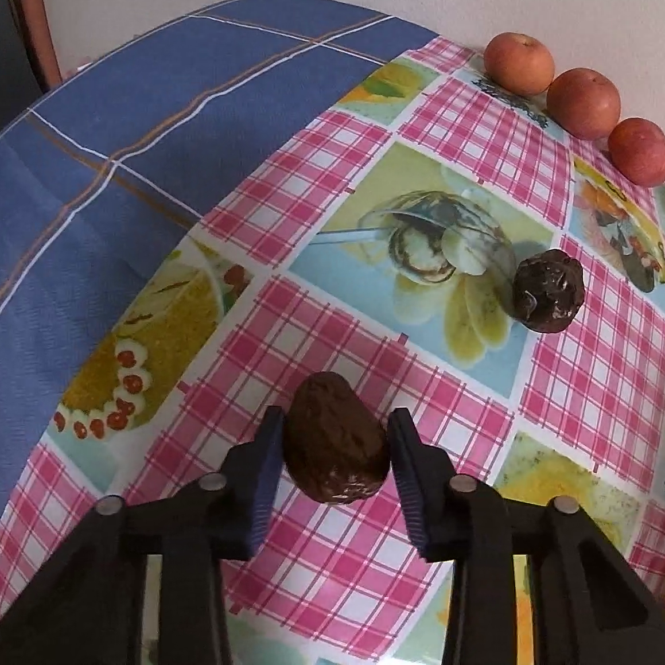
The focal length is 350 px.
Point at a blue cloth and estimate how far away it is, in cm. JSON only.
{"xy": [39, 247], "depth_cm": 14.6}
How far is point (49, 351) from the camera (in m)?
0.126
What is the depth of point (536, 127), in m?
0.236
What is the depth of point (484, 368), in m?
0.147
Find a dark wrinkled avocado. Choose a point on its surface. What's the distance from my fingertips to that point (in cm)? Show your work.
Where the fingertips would meet: at (332, 413), depth ≈ 13.1 cm
Dark wrinkled avocado: at (335, 443), depth ≈ 10.3 cm
Ahead = object depth - fingertip depth = 10.3 - 13.1 = -2.8 cm
Right of the fingertips ≈ 0.1 cm
Down from the fingertips ≈ 0.2 cm
Distance = √(ahead² + right² + down²) = √((-2.8)² + 0.1² + 0.2²) = 2.8 cm
